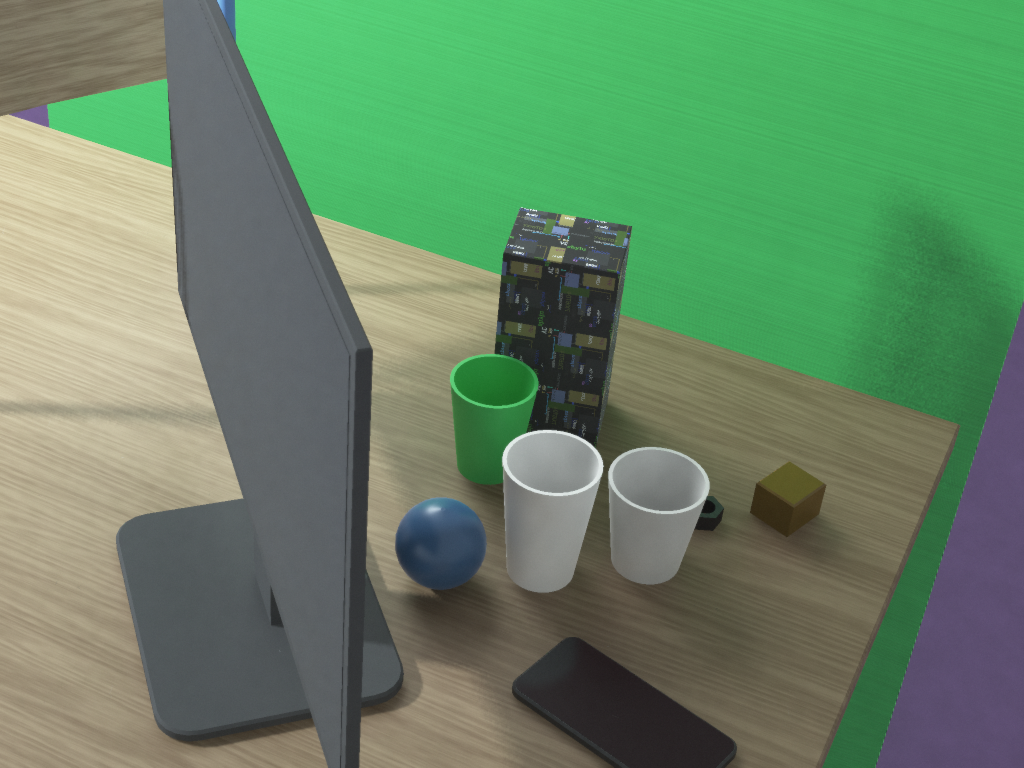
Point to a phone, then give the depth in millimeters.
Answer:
(618, 712), 1151 millimeters

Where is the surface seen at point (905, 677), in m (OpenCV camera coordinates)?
(0.527, 0.393, 2.274)

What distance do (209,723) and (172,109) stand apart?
43.8cm

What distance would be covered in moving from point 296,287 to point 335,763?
0.28 m

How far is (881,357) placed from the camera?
168.7 centimetres

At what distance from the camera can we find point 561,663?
1.18 meters

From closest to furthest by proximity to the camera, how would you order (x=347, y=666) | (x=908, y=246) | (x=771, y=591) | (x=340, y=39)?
(x=347, y=666), (x=771, y=591), (x=908, y=246), (x=340, y=39)

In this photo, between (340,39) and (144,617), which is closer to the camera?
(144,617)

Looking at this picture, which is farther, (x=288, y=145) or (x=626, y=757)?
(x=288, y=145)

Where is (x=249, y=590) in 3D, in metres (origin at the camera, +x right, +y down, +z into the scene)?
(-0.188, 0.148, 1.213)

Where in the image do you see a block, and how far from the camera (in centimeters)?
(787, 498), 130.1 centimeters

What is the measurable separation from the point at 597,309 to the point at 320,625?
443mm

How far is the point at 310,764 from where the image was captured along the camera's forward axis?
1.11 m

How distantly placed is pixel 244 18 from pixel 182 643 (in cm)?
85.0

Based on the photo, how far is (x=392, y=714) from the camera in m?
1.15

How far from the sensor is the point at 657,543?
122.9cm

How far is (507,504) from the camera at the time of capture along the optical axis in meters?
1.21

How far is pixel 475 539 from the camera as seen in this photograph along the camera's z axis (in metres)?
1.21

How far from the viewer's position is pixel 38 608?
1.20m
